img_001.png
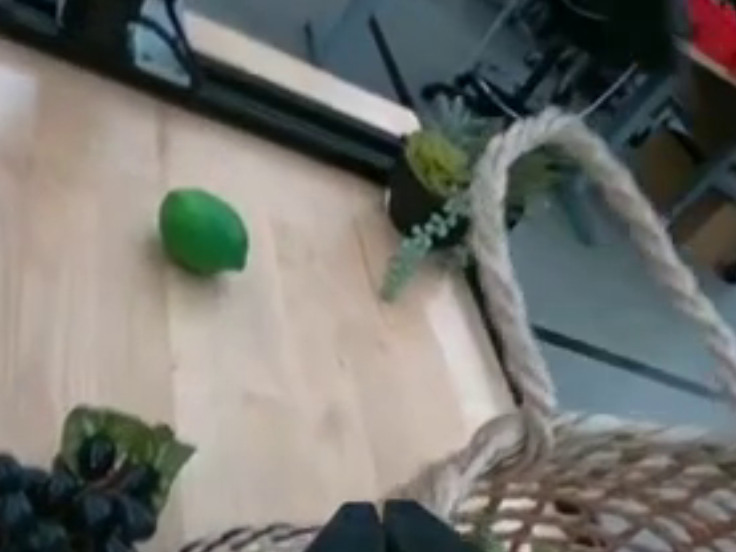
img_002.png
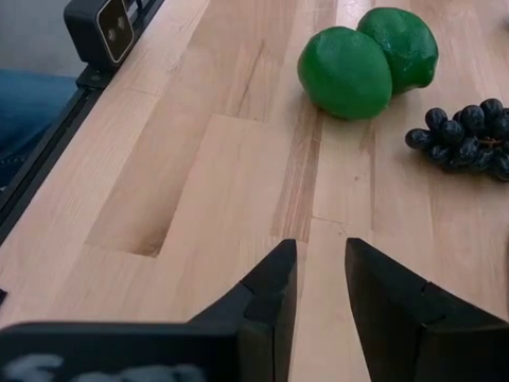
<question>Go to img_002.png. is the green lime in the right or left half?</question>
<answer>Right</answer>
